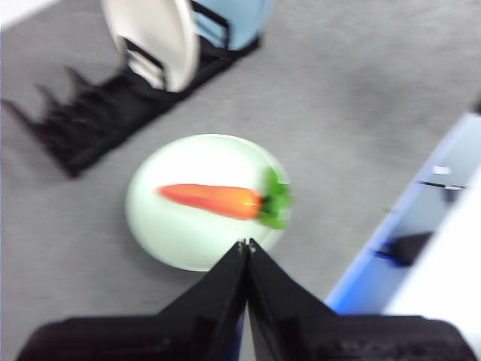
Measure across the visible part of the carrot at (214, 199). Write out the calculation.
Real span: about 14.7 cm
Endpoints: (155, 191), (261, 206)
Apparent span = sqrt((261 - 155)^2 + (206 - 191)^2) = 107 px
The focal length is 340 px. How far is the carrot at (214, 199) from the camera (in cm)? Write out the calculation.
Distance from the camera = focal length * real span / apparent span = 340 * 14.7 / 107 = 46.7 cm
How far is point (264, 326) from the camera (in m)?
0.09
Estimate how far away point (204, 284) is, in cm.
9.4
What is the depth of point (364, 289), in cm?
40.2
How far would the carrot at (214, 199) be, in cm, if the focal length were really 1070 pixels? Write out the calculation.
Distance from the camera = focal length * real span / apparent span = 1070 * 14.7 / 107 = 147.0 cm
